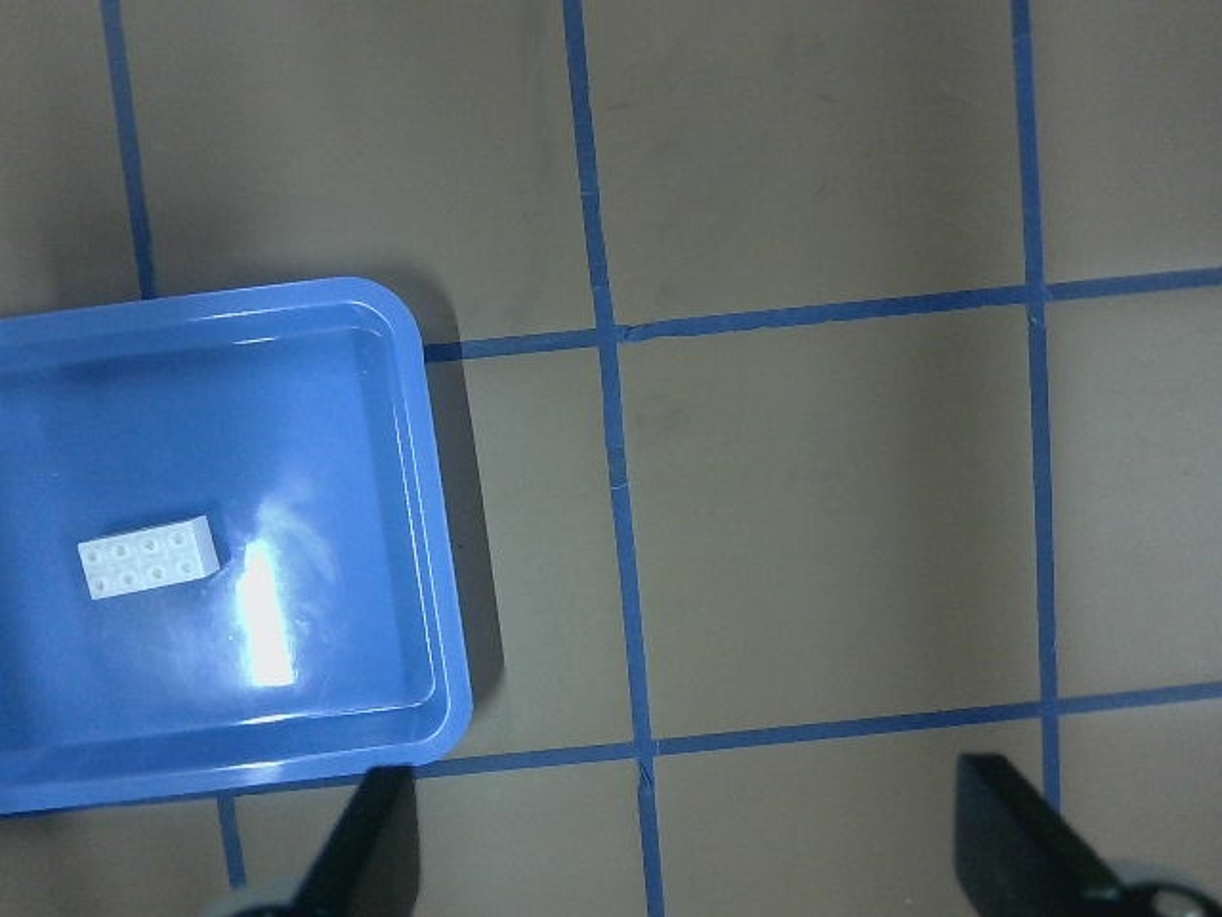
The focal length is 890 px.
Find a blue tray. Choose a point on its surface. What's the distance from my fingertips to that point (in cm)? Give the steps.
Where the fingertips would meet: at (680, 778), depth ≈ 16.0 cm
Blue tray: at (264, 411), depth ≈ 49.3 cm
Forward = object depth − fingertip depth = 49.3 − 16.0 = 33.3 cm
Right of the fingertips ≈ -20.6 cm
Down from the fingertips ≈ -8.4 cm
Distance = √(forward² + right² + down²) = √(33.3² + (-20.6)² + (-8.4)²) = 40.0 cm
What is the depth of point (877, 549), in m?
0.507
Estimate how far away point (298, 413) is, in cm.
49.3
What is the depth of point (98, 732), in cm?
51.2
